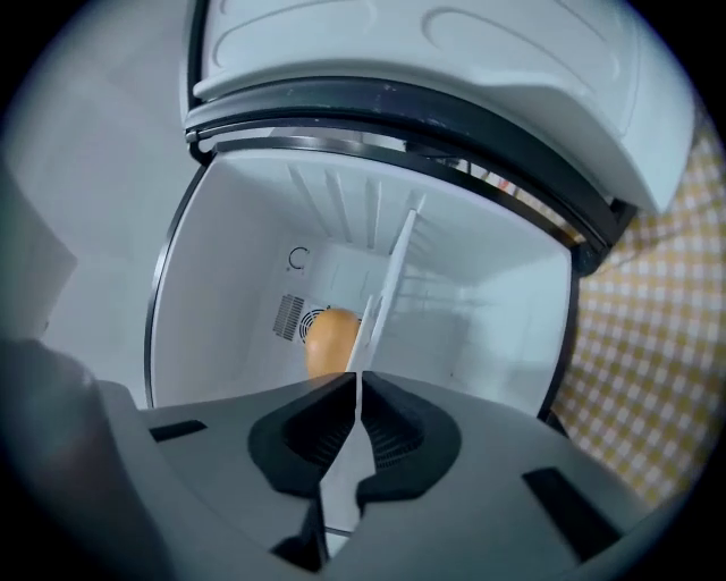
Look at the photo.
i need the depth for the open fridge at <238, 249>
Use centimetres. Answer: Approximately 22 centimeters.
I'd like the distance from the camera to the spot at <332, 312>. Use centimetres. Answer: Approximately 20 centimeters.
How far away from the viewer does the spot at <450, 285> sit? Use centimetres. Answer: Approximately 32 centimeters.
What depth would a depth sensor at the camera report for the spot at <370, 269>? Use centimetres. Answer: Approximately 33 centimeters.
